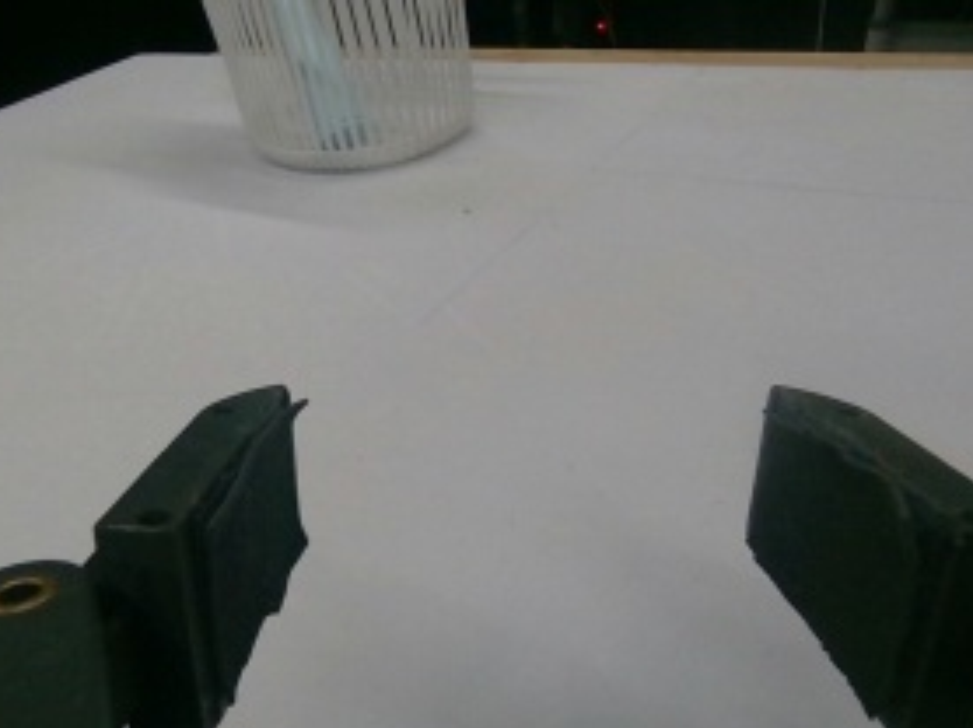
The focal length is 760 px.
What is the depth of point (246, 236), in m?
0.329
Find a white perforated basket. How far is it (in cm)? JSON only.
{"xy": [348, 68], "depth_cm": 33.1}
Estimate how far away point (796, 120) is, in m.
0.342
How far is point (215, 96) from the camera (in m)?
0.519
